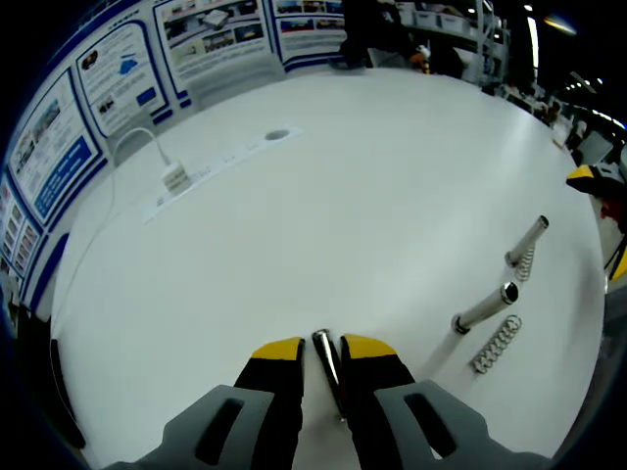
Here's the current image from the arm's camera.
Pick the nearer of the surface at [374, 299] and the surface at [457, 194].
surface at [374, 299]

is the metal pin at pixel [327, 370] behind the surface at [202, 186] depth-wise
No.

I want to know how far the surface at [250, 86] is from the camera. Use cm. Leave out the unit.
68.3

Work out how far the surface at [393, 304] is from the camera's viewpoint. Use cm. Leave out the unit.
13.0

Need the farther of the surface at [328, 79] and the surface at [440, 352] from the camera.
surface at [328, 79]

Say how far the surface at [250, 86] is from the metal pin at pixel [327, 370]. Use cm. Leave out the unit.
98.3

